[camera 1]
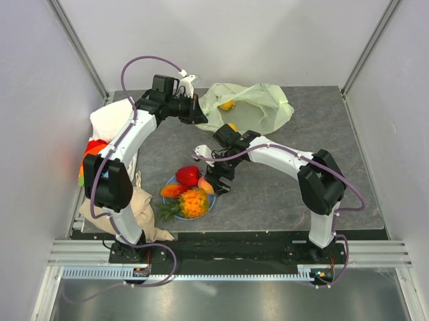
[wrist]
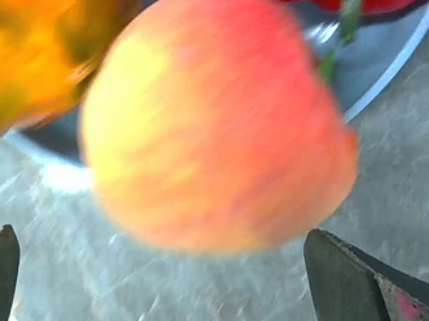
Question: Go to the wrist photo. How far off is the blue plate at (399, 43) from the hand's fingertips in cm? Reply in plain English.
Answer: The blue plate at (399, 43) lies roughly 9.6 cm from the fingertips.

